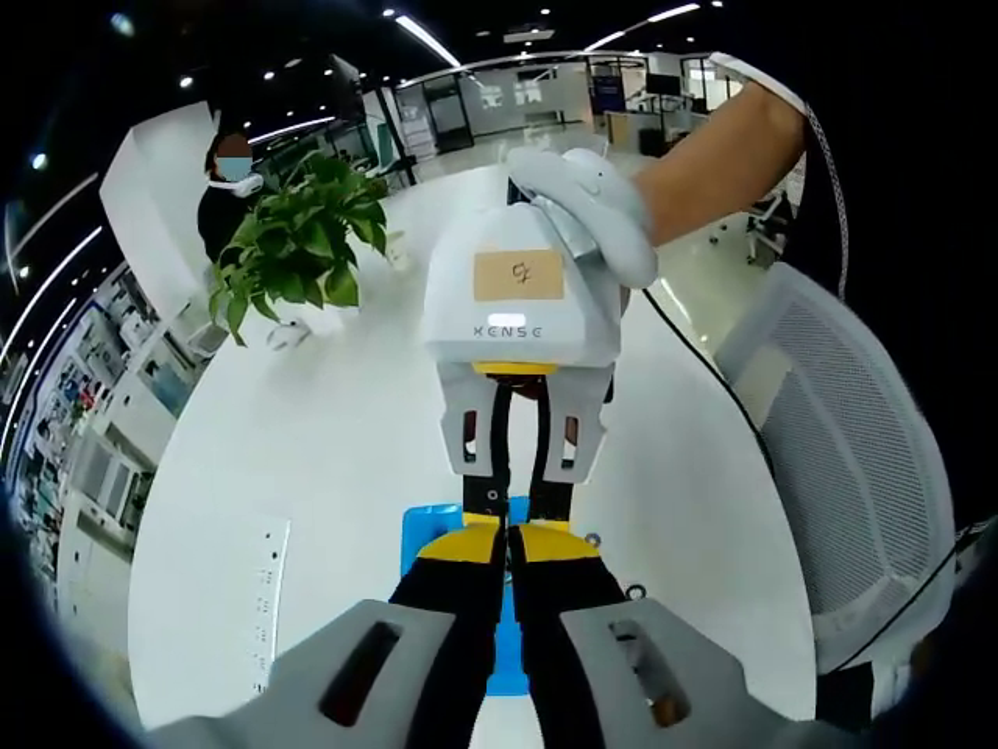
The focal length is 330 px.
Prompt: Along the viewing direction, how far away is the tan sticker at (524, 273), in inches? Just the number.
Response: 3

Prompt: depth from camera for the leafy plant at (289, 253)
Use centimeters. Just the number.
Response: 40

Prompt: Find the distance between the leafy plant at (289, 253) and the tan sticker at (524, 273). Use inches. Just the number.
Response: 19

